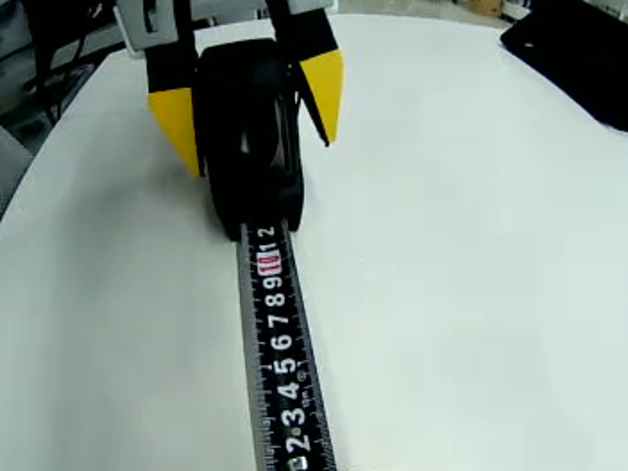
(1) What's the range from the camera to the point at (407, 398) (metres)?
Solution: About 0.136 m.
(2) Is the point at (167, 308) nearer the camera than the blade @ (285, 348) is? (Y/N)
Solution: N
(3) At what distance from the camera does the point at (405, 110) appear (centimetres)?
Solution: Approximately 28.9 cm.
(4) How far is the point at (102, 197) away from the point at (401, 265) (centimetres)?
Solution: My estimate is 18.9 cm.
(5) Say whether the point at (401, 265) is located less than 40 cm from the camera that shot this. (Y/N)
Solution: Y
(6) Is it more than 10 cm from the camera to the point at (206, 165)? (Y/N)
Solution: Y
